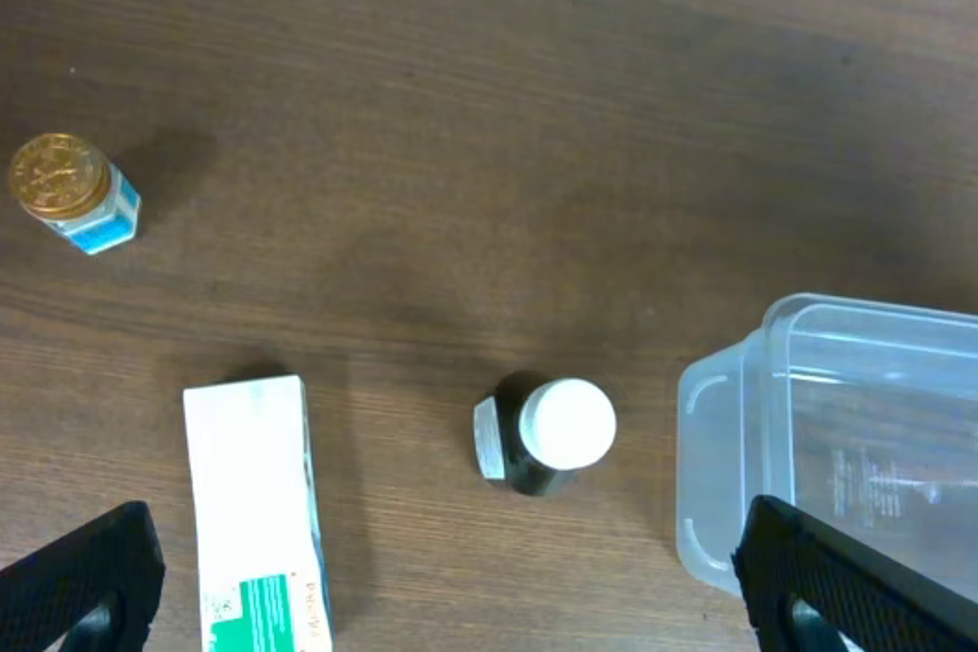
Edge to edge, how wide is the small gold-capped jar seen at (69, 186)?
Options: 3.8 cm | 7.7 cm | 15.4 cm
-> 3.8 cm
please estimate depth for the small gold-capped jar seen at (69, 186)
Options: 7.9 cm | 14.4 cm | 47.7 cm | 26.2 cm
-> 26.2 cm
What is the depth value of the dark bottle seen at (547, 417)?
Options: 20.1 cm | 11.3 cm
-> 20.1 cm
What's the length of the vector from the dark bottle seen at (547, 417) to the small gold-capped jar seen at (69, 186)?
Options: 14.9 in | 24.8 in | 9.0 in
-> 9.0 in
